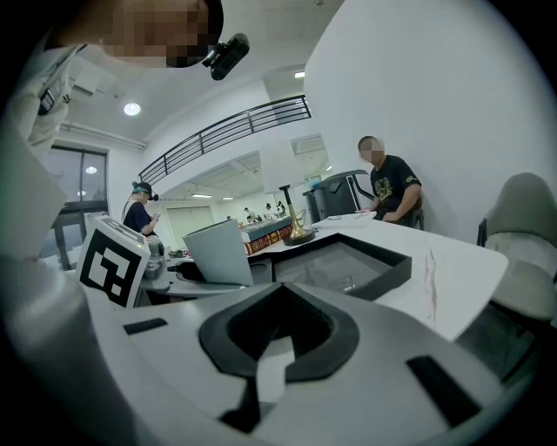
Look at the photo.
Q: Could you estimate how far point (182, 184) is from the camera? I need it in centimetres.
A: 324.7 cm.
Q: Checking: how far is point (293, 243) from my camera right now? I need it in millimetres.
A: 471 mm.
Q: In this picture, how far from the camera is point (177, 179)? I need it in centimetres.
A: 316.6 cm.
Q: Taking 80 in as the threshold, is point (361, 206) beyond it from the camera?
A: No.
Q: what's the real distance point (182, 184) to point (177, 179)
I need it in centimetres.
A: 23.2 cm.
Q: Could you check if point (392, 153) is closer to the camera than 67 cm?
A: No.
